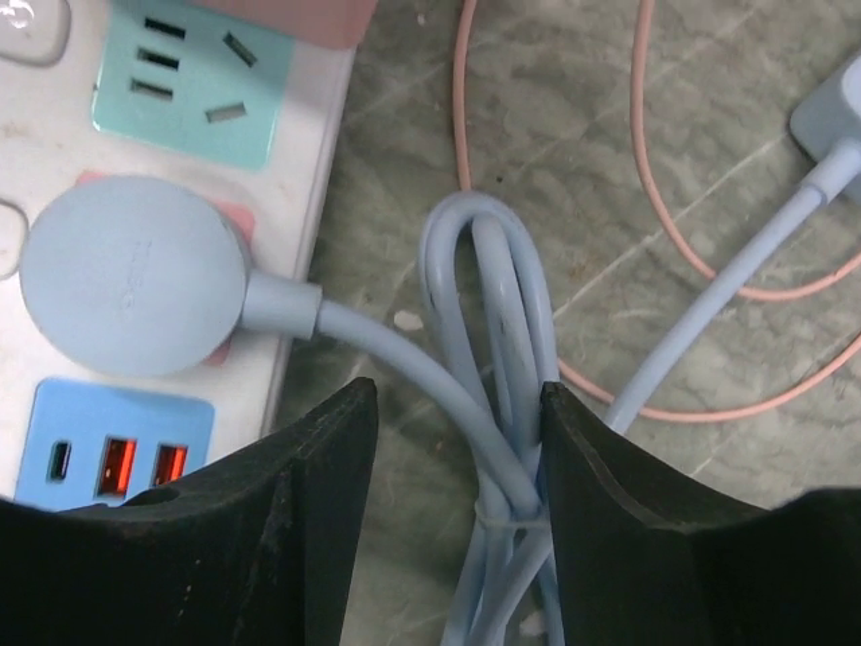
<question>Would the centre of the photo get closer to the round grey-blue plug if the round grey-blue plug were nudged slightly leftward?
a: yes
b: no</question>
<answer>b</answer>
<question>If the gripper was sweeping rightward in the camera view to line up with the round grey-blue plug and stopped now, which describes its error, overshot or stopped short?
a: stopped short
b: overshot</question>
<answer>b</answer>
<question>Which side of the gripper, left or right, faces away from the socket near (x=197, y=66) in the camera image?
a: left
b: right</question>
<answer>b</answer>
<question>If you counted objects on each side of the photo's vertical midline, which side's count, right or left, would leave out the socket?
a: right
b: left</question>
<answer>a</answer>
